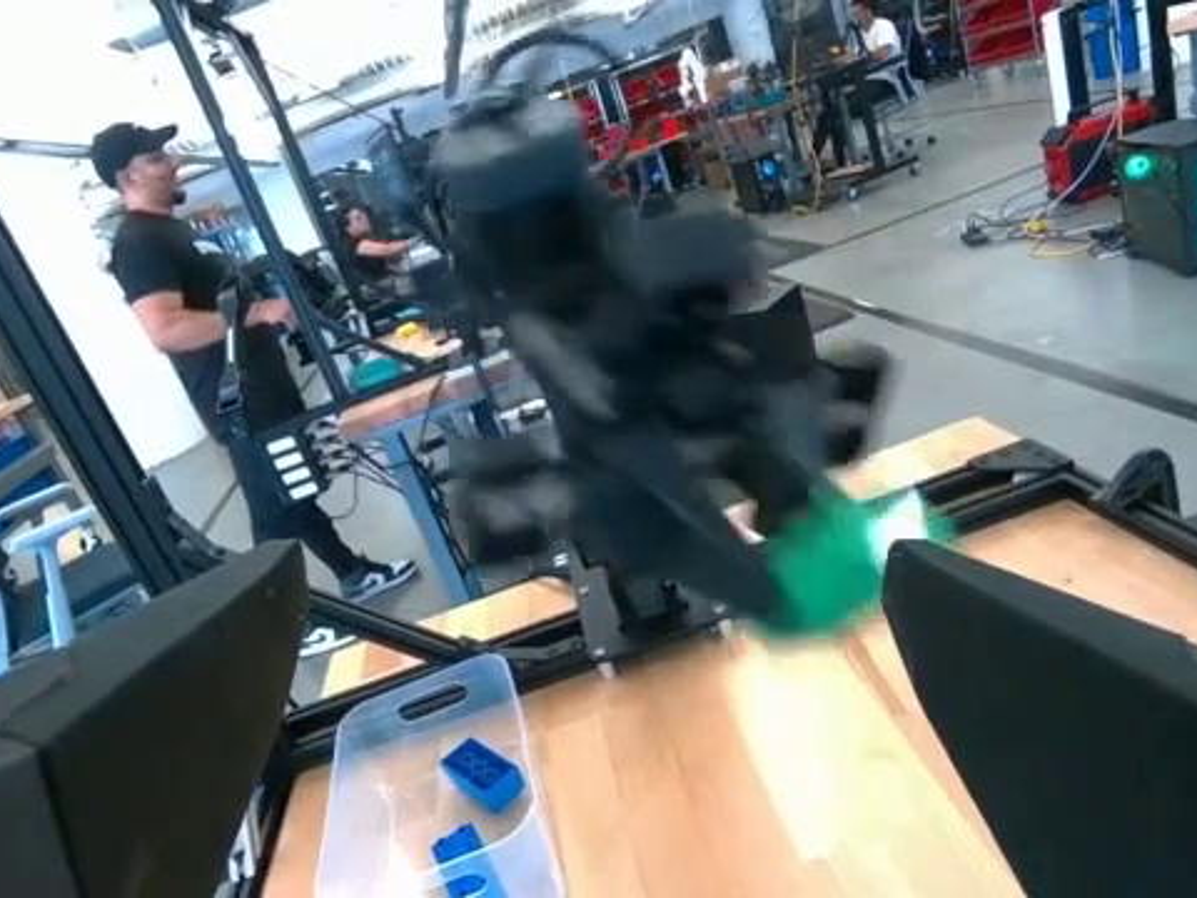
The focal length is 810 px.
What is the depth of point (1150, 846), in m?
0.068
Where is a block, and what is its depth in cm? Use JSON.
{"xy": [482, 772], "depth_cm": 58.6}
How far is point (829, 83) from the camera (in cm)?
524.0
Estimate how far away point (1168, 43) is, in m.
3.191
